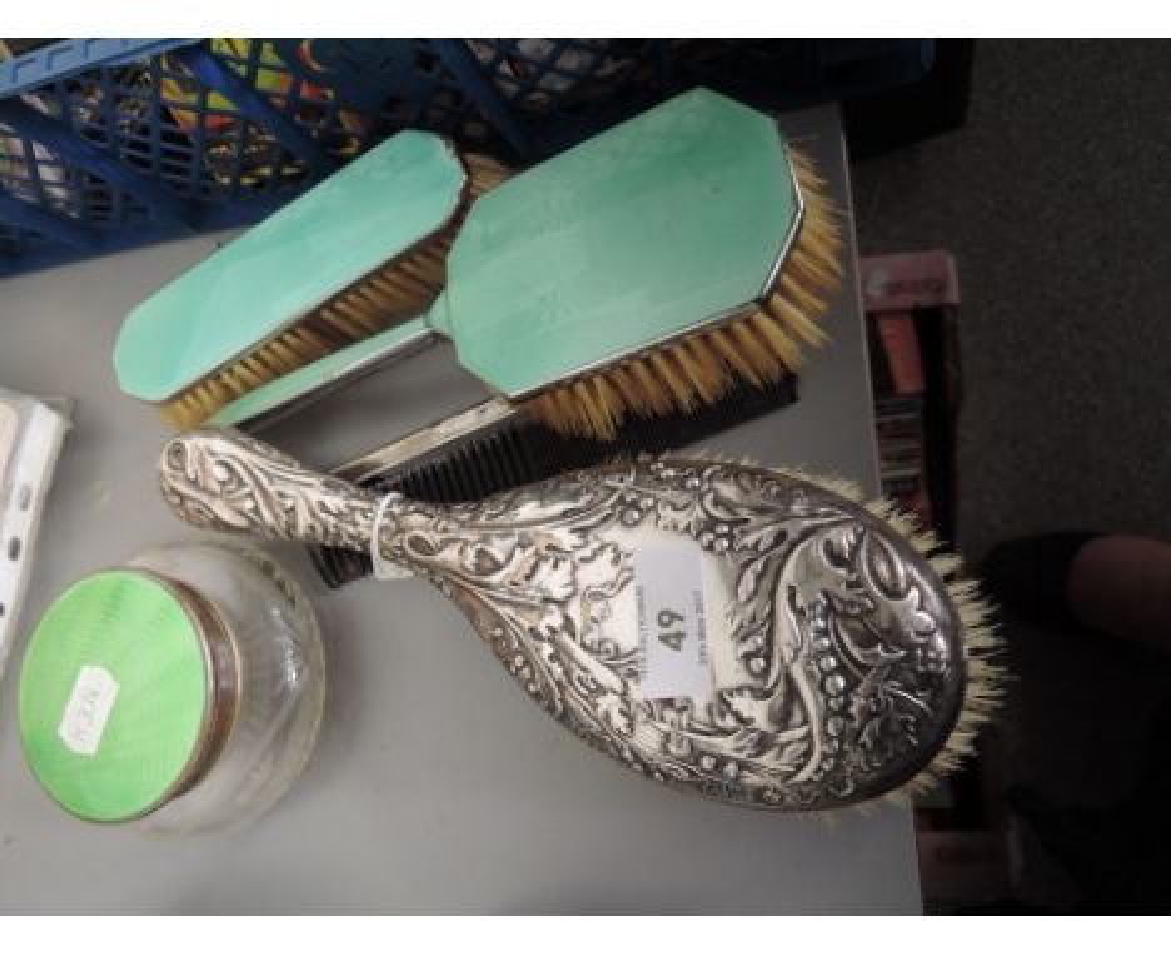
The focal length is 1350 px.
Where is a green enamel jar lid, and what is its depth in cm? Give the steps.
Location: (123, 694)
Edges: (91, 819), (153, 576)
Size in pixels = sqrt((153 - 91)^2 + (819 - 576)^2) = 251 px
Physical size: about 6.9 cm
Depth = focal length * physical size / size in pixels = 1350 * 6.9 / 251 = 37.1 cm
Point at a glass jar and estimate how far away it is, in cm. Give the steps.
Location: (173, 689)
Edges: (28, 764), (316, 619)
Size in pixels = sqrt((316 - 28)^2 + (764 - 619)^2) = 322 px
Physical size: about 9.0 cm
Depth = focal length * physical size / size in pixels = 1350 * 9.0 / 322 = 37.7 cm
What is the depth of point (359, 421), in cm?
42.7
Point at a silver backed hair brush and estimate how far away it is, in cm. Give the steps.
Location: (671, 611)
Edges: (161, 461), (994, 701)
Size in pixels = sqrt((994 - 161)^2 + (701 - 461)^2) = 867 px
Physical size: about 21.8 cm
Depth = focal length * physical size / size in pixels = 1350 * 21.8 / 867 = 33.9 cm
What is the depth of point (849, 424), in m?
0.39
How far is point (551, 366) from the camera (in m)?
0.36
